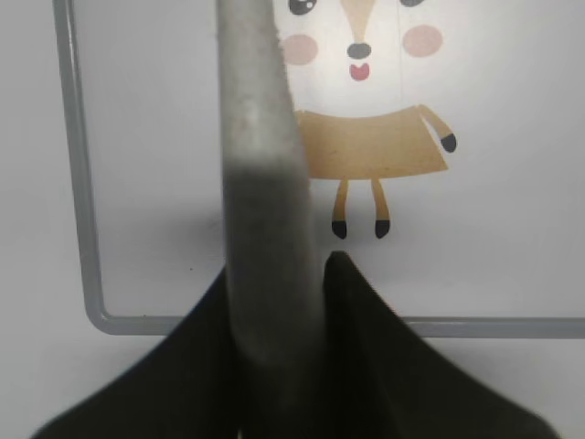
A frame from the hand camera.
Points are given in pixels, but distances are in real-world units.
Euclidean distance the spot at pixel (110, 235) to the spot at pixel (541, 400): 0.187 meters
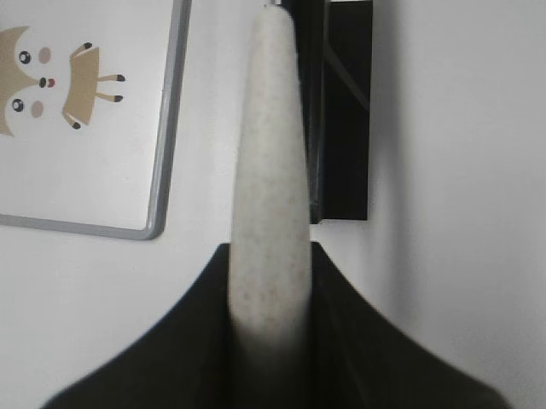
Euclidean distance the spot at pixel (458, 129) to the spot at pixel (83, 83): 0.284 meters
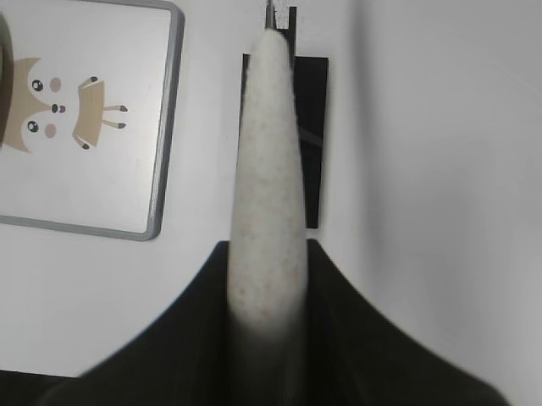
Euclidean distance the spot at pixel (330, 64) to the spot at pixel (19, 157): 0.307 meters
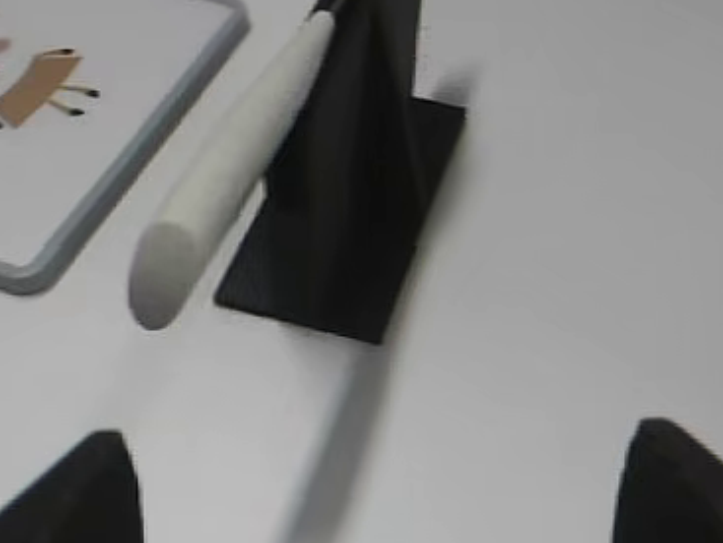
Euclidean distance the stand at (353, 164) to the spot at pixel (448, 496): 0.146 meters
